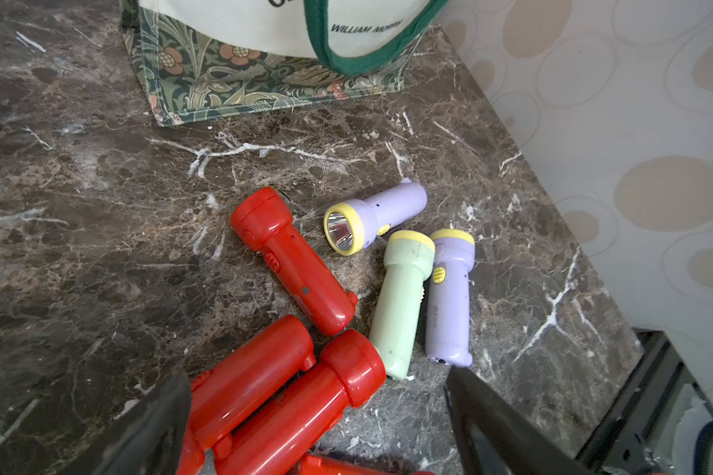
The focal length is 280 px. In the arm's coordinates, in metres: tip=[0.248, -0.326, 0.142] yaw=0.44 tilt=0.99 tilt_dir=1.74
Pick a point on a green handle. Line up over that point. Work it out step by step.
Green handle: pixel (352, 66)
Going straight down, the gripper lands at: (260, 382)
Offset right in the picture ≈ 0.041 m
Offset up in the picture ≈ 0.215 m
Picture right, in the arm's axes = (cos(yaw), sin(yaw)) = (cos(0.44), sin(0.44)) = (0.905, 0.426)
Picture up, in the arm's axes = (-sin(yaw), cos(yaw)) = (-0.426, 0.905)
Move = offset right * picture right + offset up * picture up = 0.041 * (0.905, 0.426) + 0.215 * (-0.426, 0.905) = (-0.054, 0.212) m
New position = tip + move = (0.248, -0.326) + (-0.054, 0.212) = (0.194, -0.114) m
Distance to move = sqrt((-0.054)^2 + 0.212^2) = 0.219 m
Lined up before moving (within 0.02 m)? 0.219 >= 0.02, so no
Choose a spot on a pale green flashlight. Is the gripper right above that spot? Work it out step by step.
Pale green flashlight: pixel (410, 246)
Going straight down, the gripper lands at: (260, 382)
Offset right in the picture ≈ 0.127 m
Offset up in the picture ≈ 0.104 m
Picture right, in the arm's axes = (cos(yaw), sin(yaw)) = (cos(0.44), sin(0.44)) = (0.905, 0.426)
Picture up, in the arm's axes = (-sin(yaw), cos(yaw)) = (-0.426, 0.905)
Move = offset right * picture right + offset up * picture up = 0.127 * (0.905, 0.426) + 0.104 * (-0.426, 0.905) = (0.071, 0.148) m
New position = tip + move = (0.248, -0.326) + (0.071, 0.148) = (0.319, -0.178) m
Distance to move = sqrt(0.071^2 + 0.148^2) = 0.164 m
Lined up (within 0.02 m)? 0.164 >= 0.02, so no
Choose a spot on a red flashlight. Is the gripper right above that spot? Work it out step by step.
Red flashlight: pixel (262, 217)
Going straight down, the gripper lands at: (260, 382)
Offset right in the picture ≈ -0.011 m
Offset up in the picture ≈ 0.104 m
Picture right, in the arm's axes = (cos(yaw), sin(yaw)) = (cos(0.44), sin(0.44)) = (0.905, 0.426)
Picture up, in the arm's axes = (-sin(yaw), cos(yaw)) = (-0.426, 0.905)
Move = offset right * picture right + offset up * picture up = -0.011 * (0.905, 0.426) + 0.104 * (-0.426, 0.905) = (-0.054, 0.089) m
New position = tip + move = (0.248, -0.326) + (-0.054, 0.089) = (0.194, -0.237) m
Distance to move = sqrt((-0.054)^2 + 0.089^2) = 0.104 m
Lined up (within 0.02 m)? 0.104 >= 0.02, so no
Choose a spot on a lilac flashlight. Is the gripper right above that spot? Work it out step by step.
Lilac flashlight: pixel (445, 330)
Going straight down, the gripper lands at: (260, 382)
Offset right in the picture ≈ 0.164 m
Offset up in the picture ≈ 0.038 m
Picture right, in the arm's axes = (cos(yaw), sin(yaw)) = (cos(0.44), sin(0.44)) = (0.905, 0.426)
Picture up, in the arm's axes = (-sin(yaw), cos(yaw)) = (-0.426, 0.905)
Move = offset right * picture right + offset up * picture up = 0.164 * (0.905, 0.426) + 0.038 * (-0.426, 0.905) = (0.132, 0.104) m
New position = tip + move = (0.248, -0.326) + (0.132, 0.104) = (0.380, -0.222) m
Distance to move = sqrt(0.132^2 + 0.104^2) = 0.168 m
Lined up (within 0.02 m)? 0.168 >= 0.02, so no
